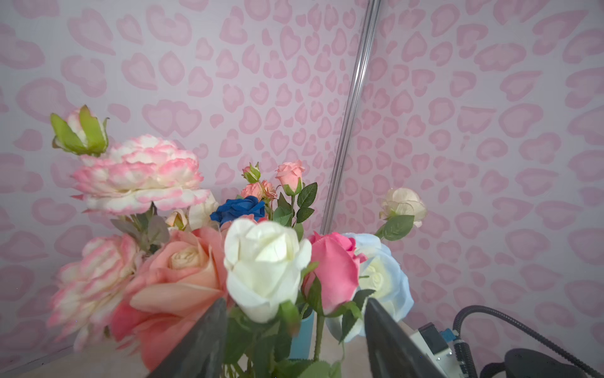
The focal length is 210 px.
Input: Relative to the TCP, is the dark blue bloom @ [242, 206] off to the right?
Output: No
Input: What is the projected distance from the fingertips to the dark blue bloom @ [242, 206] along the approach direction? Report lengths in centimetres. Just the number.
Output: 14.6
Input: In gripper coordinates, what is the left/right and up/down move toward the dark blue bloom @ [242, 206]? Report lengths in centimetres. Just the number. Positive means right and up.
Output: (-5.6, -3.7)
